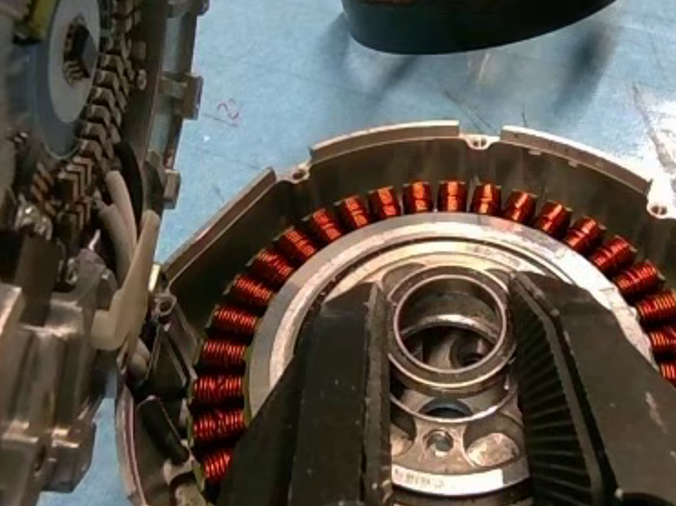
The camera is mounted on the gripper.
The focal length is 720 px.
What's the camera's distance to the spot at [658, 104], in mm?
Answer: Approx. 186 millimetres.
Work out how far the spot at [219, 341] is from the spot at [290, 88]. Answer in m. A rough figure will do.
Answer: Approx. 0.11 metres.
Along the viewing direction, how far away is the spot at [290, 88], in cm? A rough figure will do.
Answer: Approx. 20 centimetres.
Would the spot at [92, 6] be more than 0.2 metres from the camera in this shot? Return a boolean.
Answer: False
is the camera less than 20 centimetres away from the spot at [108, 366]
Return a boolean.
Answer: True
